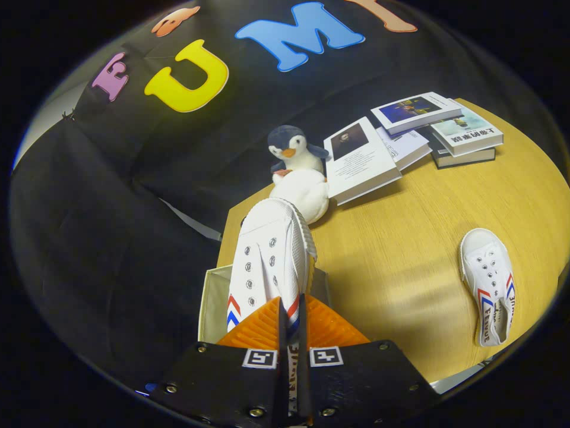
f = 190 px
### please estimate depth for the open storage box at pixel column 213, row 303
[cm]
33 cm

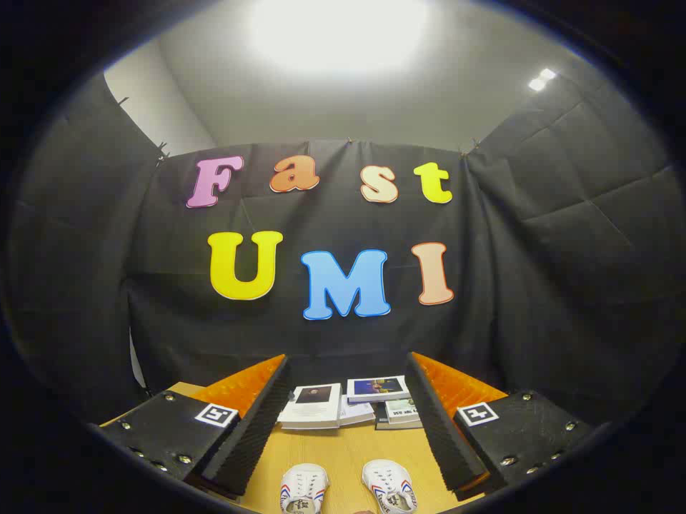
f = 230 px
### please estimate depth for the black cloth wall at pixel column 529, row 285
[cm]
71 cm

